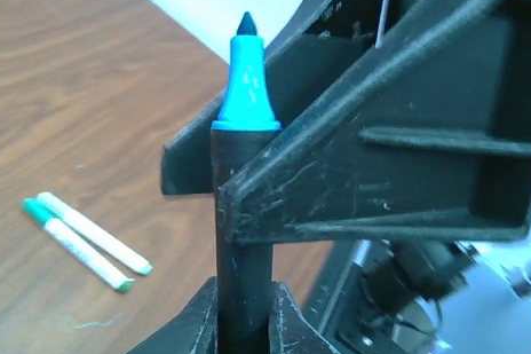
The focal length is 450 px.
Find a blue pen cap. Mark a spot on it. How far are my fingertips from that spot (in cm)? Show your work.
Where the fingertips would meet: pixel (248, 289), depth ≈ 14.8 cm
Blue pen cap: pixel (246, 111), depth ≈ 10.1 cm
Ahead = object depth - fingertip depth = 10.1 - 14.8 = -4.7 cm
Right of the fingertips ≈ 0.2 cm
Down from the fingertips ≈ -4.8 cm
Distance = sqrt(ahead^2 + right^2 + down^2) = sqrt((-4.7)^2 + 0.2^2 + (-4.8)^2) = 6.7 cm
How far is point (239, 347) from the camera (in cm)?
11.6
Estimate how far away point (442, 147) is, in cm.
10.8
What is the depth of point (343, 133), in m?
0.097
